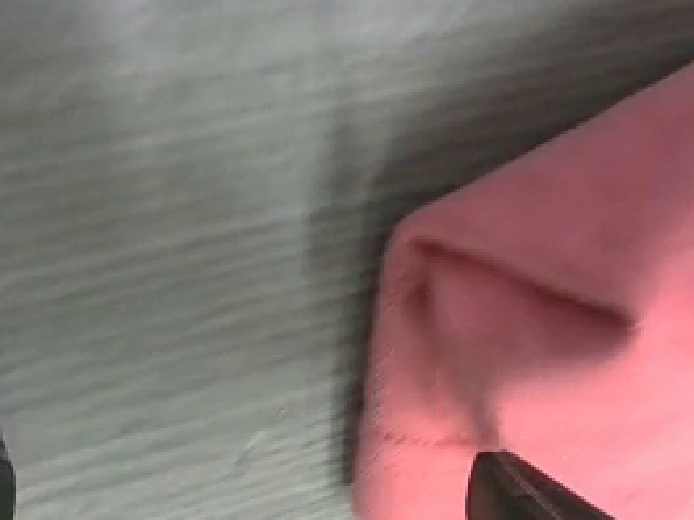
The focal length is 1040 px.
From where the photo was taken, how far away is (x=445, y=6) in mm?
144

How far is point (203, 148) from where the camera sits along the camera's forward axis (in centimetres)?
13.7

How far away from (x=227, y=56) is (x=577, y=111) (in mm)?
59

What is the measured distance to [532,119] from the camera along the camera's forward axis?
160 millimetres

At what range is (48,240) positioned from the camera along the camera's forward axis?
0.133 meters

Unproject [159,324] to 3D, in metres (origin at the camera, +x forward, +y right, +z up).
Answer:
(0.147, -0.027, -0.009)

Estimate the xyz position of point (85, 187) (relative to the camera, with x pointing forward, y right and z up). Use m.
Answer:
(0.132, -0.034, 0.009)

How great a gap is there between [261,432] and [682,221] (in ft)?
0.242

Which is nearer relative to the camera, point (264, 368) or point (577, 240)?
point (577, 240)

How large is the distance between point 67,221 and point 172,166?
1.6cm

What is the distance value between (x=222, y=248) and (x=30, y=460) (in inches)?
1.69

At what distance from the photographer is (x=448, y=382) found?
0.504 ft

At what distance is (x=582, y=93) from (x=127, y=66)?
0.071 metres

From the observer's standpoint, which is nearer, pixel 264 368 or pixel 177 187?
pixel 177 187

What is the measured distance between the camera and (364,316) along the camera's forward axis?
164mm

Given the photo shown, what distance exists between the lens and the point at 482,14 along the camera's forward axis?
147 millimetres

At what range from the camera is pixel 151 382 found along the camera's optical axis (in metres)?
0.151

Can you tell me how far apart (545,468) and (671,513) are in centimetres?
3.3

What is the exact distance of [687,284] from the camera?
12.8cm

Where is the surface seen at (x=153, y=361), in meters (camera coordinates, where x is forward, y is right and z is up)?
(0.150, -0.029, -0.015)
